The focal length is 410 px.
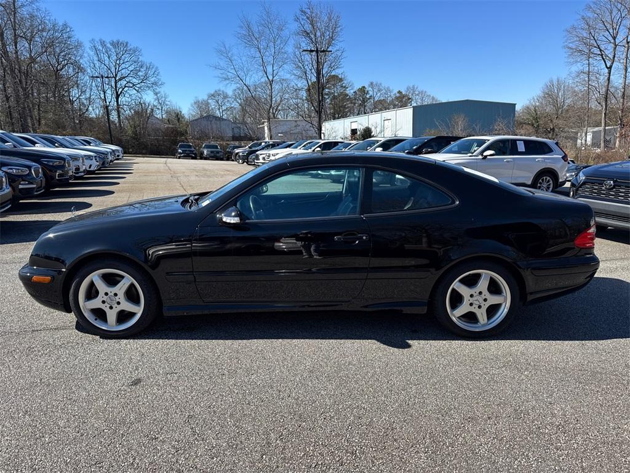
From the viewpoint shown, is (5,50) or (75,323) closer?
(75,323)

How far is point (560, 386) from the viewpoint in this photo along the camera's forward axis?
9.07 ft

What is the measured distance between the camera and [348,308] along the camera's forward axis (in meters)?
3.42

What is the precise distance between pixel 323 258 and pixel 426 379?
1159 millimetres

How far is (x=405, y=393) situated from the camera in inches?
106

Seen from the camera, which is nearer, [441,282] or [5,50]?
[441,282]

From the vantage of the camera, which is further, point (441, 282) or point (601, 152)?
point (601, 152)

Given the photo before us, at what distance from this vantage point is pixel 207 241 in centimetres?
323

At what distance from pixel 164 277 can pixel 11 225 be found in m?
6.64

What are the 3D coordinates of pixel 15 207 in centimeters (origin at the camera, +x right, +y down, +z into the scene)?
(-718, -70, 976)

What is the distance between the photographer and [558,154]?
37.3 feet

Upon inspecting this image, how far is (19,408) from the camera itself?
2.51 metres

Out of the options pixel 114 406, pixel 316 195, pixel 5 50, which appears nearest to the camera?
pixel 114 406

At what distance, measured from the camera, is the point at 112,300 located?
3340 mm

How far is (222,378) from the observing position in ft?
9.35

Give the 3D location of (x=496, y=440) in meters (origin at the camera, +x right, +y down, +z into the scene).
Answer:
(1.01, 1.14, 2.27)

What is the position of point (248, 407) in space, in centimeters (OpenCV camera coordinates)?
(-42, 107, 255)

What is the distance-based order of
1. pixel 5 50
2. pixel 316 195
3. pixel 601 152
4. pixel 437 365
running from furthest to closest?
1. pixel 5 50
2. pixel 601 152
3. pixel 316 195
4. pixel 437 365

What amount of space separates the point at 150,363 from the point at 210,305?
0.61m

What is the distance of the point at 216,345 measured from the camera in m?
3.31

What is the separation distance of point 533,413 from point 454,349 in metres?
0.82

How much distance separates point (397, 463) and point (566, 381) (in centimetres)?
150

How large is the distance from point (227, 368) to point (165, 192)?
10.7 meters
